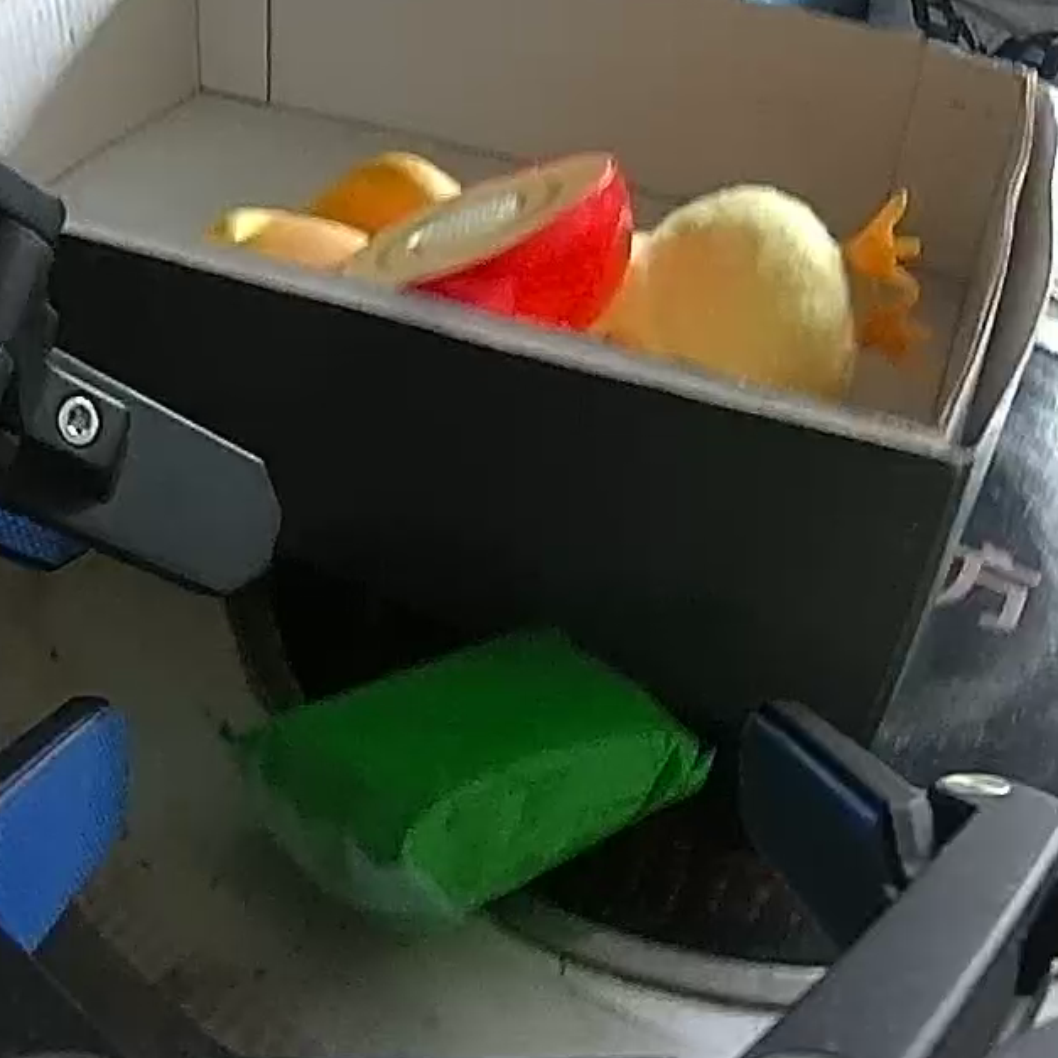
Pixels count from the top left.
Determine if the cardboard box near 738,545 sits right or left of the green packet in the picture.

right

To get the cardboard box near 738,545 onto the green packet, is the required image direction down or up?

down

